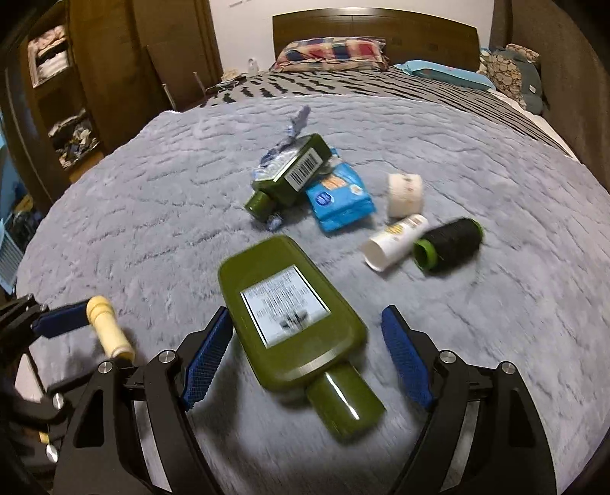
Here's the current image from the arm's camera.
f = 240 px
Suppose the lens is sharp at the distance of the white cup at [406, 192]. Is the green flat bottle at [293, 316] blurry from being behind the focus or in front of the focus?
In front of the focus

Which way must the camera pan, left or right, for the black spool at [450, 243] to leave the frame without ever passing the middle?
Left

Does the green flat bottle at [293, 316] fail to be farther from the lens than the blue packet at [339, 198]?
Yes

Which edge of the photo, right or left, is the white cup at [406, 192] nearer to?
Right

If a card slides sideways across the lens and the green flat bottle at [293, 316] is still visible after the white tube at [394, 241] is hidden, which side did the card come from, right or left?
Right

